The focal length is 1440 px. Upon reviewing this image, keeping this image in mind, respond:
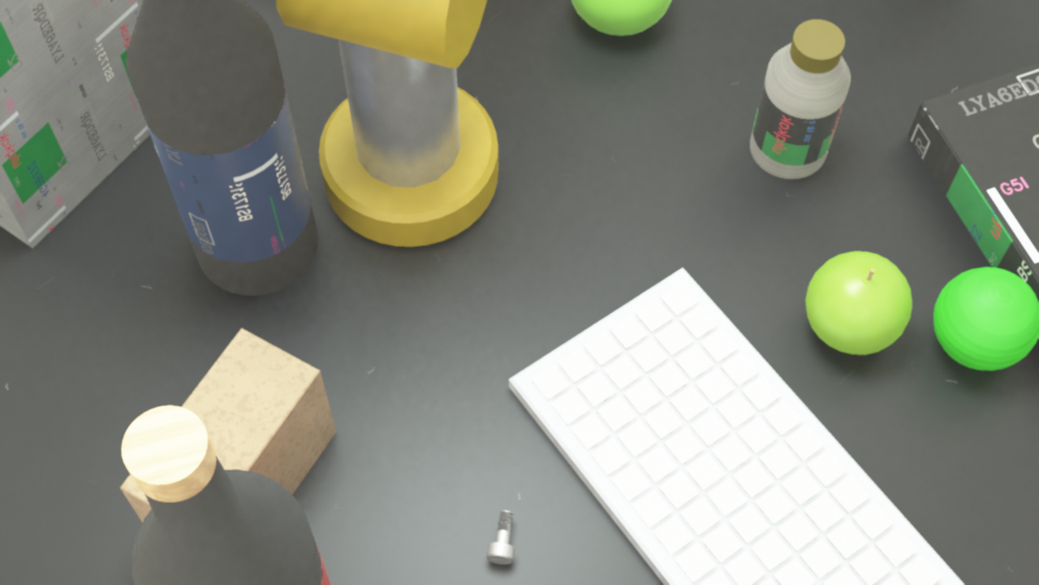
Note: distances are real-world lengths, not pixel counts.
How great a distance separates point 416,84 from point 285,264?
14.7 cm

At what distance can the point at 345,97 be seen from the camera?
0.955m

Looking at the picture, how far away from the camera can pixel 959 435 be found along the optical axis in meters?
0.838

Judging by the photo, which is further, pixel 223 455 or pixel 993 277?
pixel 993 277

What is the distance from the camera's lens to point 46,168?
0.866m

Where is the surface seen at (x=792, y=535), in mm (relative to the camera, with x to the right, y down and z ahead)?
(150, 133, 790)

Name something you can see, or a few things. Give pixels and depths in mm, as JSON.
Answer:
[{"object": "ball", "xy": [987, 318], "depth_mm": 813}, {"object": "bolt", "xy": [502, 544], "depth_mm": 788}]

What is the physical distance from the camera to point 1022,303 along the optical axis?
0.815 m

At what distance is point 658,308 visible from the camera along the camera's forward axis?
2.818 feet

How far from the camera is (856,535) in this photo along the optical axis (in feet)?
2.591

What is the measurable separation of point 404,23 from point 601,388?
24.3cm

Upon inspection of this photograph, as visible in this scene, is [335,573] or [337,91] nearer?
[335,573]

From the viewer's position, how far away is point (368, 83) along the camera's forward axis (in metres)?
0.795

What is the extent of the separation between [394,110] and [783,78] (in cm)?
23.5

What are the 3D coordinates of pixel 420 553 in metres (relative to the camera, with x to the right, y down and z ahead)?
(-0.055, 0.145, 0.802)

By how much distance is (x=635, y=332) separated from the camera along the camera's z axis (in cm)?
85.1

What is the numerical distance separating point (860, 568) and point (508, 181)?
0.325 metres

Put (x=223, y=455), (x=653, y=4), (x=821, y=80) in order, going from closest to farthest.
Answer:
(x=223, y=455), (x=821, y=80), (x=653, y=4)
